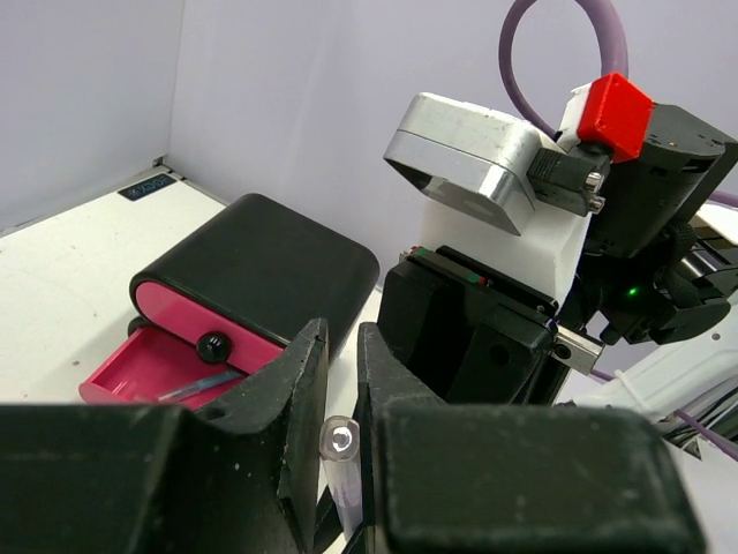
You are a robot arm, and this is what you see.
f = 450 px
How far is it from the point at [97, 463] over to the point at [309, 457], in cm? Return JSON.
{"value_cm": 7.4}
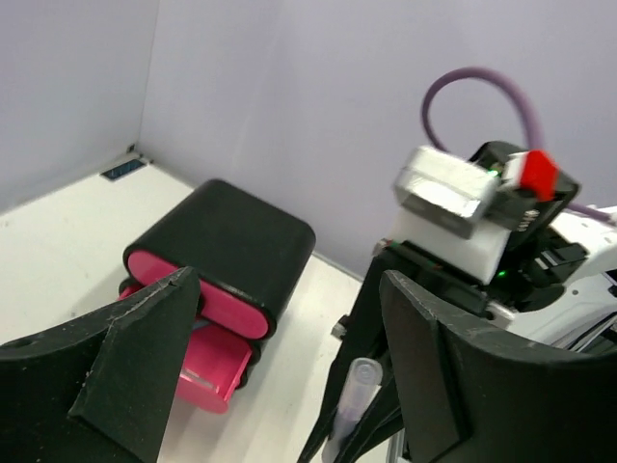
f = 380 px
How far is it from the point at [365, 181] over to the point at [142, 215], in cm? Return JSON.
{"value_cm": 44.2}
